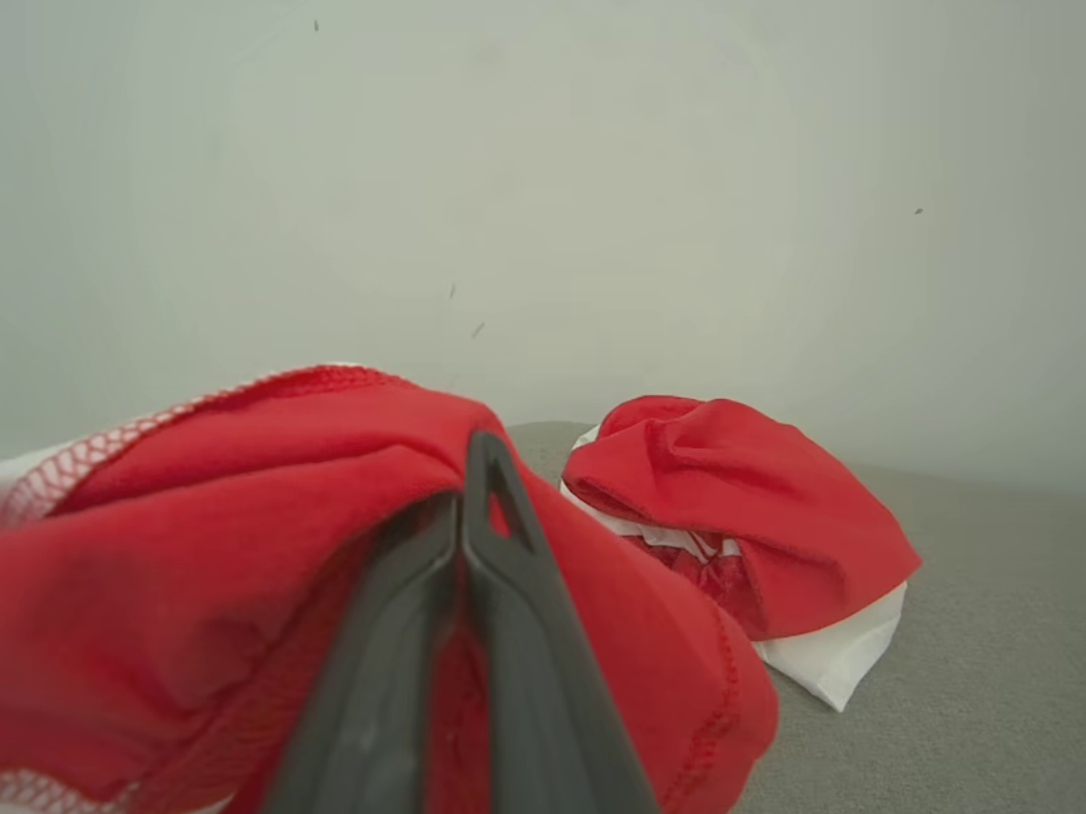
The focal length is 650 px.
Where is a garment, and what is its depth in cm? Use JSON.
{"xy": [702, 479], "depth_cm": 36.2}
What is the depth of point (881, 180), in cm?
56.0
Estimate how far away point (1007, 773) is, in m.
0.293
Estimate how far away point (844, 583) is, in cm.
31.2
